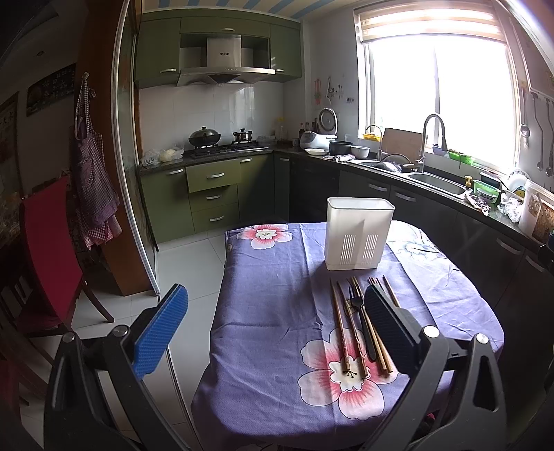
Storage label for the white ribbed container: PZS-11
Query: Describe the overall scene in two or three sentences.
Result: A kitchen has green and dark cabinets, a stove under a range hood, and a sink by a bright window. In front is a table with a purple flowered cloth, holding a white ribbed container and a group of long, thin utensils. A red chair and a hanging patterned cloth are on the left, and black gripper fingers with blue pads show at the bottom.
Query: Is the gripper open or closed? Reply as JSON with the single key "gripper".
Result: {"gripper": "open"}
Query: Of pixel (204, 319) and pixel (256, 85), which is a longer way from the camera? Reply in plain English.
Result: Pixel (256, 85) is the more distant one.
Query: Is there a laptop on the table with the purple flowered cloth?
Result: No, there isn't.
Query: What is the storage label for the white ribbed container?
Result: PZS-11
Query: distance from camera to pixel (153, 278)? Reply in plain English.
Result: Pixel (153, 278) sits about 50.0 in away.
Query: What is the distance between the camera and the white slotted utensil holder near (358, 233)? Reply in plain English.
Result: I'd say 16.9 in.
Query: Is pixel (437, 231) more than 20 in from where the picture was taken? (Y/N)
Result: Y
